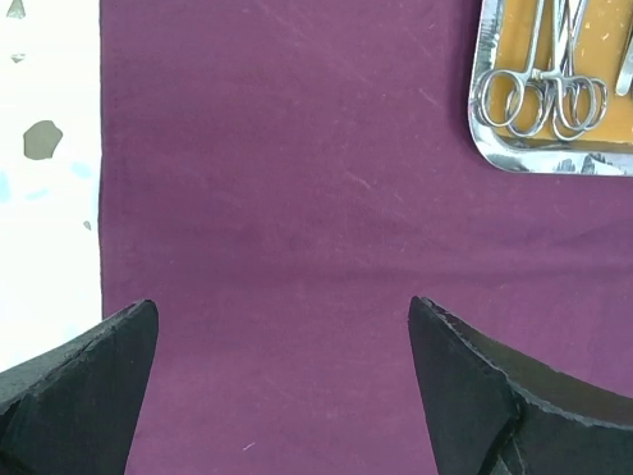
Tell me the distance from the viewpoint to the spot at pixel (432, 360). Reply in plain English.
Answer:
About 123 mm from the camera.
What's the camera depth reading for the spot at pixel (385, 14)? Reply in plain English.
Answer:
Looks like 238 mm.
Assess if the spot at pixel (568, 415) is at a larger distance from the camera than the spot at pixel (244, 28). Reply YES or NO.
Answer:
NO.
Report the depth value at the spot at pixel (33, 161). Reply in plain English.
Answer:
It's roughly 214 mm from the lens.
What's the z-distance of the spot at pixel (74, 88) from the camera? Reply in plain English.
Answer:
Estimated at 210 mm.
